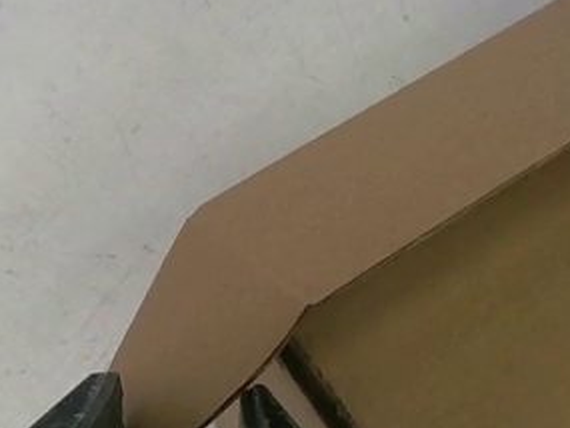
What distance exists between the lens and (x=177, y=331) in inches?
5.83

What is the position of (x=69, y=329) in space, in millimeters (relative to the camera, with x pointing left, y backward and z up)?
(98, -345, -52)

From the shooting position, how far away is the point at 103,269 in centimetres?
35.6

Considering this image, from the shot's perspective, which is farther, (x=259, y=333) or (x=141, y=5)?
(x=141, y=5)

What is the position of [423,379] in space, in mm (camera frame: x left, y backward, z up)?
(-28, -160, -34)

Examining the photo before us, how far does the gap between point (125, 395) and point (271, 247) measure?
0.044 meters

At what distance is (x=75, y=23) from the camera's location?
395 mm

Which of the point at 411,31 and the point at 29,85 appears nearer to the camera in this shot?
the point at 29,85

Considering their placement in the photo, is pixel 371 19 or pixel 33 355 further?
pixel 371 19

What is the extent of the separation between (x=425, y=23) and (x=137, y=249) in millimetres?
184

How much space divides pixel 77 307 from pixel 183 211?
6.7 centimetres

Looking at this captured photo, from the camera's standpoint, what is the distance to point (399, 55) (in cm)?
40.7

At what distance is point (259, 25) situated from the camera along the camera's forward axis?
0.405 meters

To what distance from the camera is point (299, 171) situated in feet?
0.518

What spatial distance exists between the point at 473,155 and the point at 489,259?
29mm

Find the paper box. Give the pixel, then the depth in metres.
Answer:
[529,221], 0.174 metres

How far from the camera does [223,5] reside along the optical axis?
1.335 feet

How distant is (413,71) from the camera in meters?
0.405
